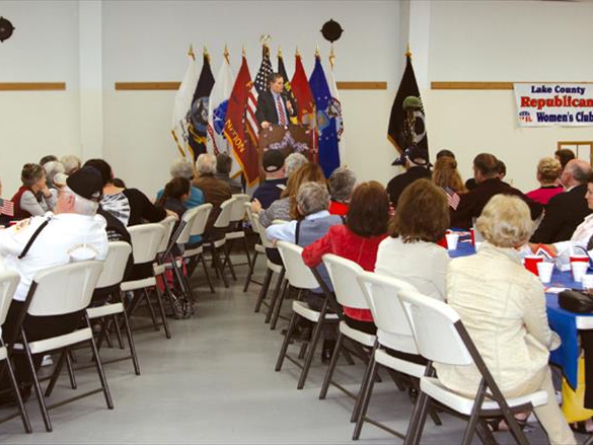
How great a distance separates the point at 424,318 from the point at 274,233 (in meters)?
2.40

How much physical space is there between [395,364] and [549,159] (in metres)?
3.69

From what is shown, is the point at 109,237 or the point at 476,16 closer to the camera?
the point at 109,237

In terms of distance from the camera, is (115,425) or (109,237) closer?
(115,425)

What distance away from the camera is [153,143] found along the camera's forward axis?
9918 millimetres

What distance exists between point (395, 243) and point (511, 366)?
98cm

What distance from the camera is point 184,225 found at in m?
6.25

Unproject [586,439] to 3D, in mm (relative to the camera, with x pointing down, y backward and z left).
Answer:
(932, -3517, -1245)

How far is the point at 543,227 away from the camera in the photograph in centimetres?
553

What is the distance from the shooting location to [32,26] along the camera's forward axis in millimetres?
9516

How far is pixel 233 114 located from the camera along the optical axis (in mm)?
9396

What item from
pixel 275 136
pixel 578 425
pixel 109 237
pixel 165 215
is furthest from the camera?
pixel 275 136

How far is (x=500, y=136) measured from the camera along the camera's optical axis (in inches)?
421

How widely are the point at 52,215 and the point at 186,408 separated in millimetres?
1222

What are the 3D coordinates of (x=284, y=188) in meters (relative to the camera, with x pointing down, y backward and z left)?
(-0.28, -6.58, 0.10)

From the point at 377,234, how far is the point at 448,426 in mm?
1009

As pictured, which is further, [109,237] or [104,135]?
[104,135]

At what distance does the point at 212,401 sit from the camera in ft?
14.2

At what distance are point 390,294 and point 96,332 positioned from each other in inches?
126

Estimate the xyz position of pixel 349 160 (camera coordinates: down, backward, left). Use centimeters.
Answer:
(-79, -1035, -67)

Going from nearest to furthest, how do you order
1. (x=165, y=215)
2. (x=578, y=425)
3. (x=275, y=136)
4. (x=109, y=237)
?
(x=578, y=425) → (x=109, y=237) → (x=165, y=215) → (x=275, y=136)

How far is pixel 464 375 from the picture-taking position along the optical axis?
2.95 m

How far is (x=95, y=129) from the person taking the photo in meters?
9.62
